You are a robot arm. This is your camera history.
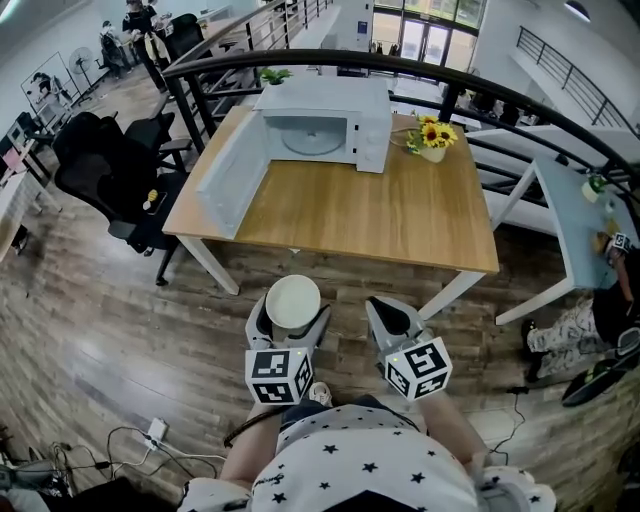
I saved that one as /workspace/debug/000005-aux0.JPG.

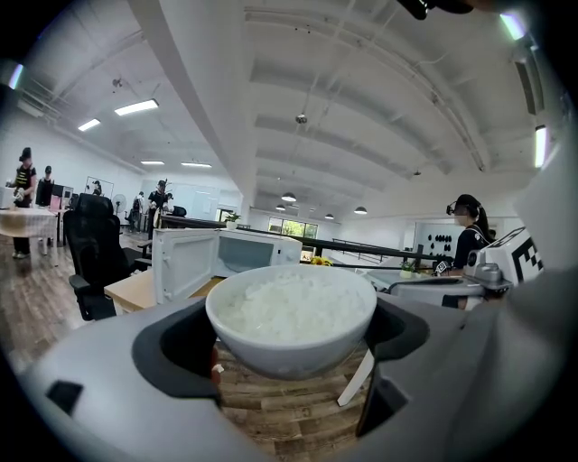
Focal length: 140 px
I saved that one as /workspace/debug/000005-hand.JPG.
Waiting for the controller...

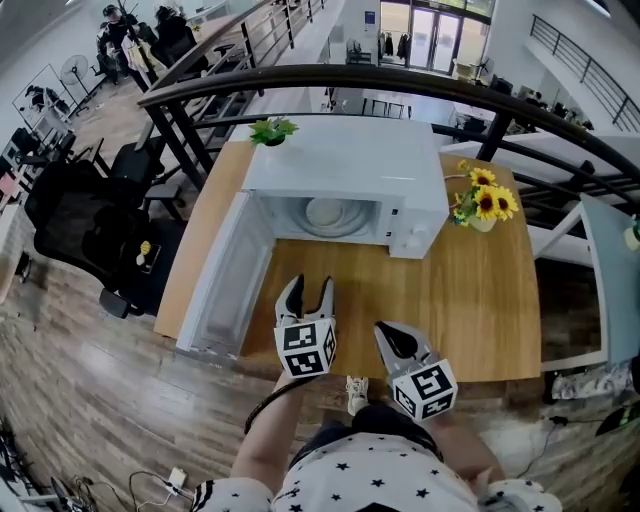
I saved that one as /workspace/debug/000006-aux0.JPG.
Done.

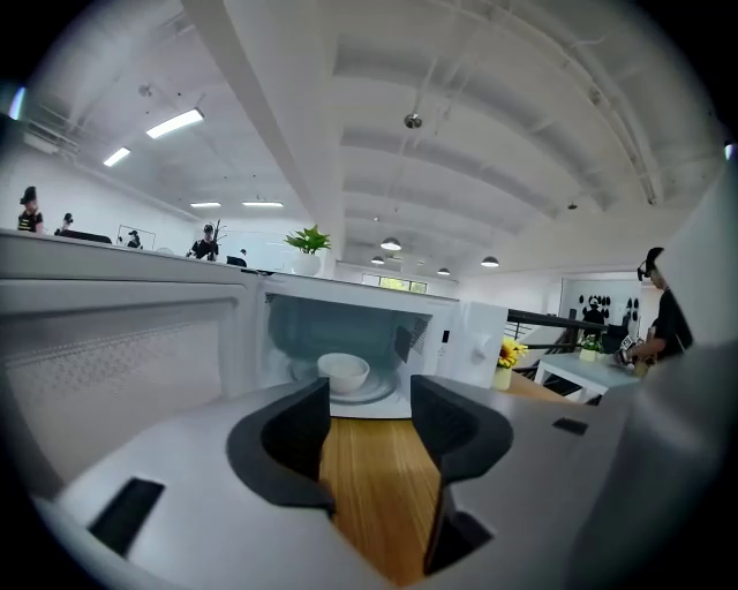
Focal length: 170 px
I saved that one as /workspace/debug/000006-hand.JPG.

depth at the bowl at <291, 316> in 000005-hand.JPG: 3.0 inches.
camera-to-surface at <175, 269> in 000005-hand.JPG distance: 13.0 inches.
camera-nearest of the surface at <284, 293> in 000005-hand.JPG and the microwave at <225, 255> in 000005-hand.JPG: The surface at <284, 293> in 000005-hand.JPG.
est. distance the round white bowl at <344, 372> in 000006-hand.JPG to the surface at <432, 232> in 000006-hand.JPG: 210.4 inches.
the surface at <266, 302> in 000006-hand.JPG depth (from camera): 10.1 inches.
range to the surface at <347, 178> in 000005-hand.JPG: 181.4 inches.
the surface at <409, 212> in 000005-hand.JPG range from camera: 174.9 inches.
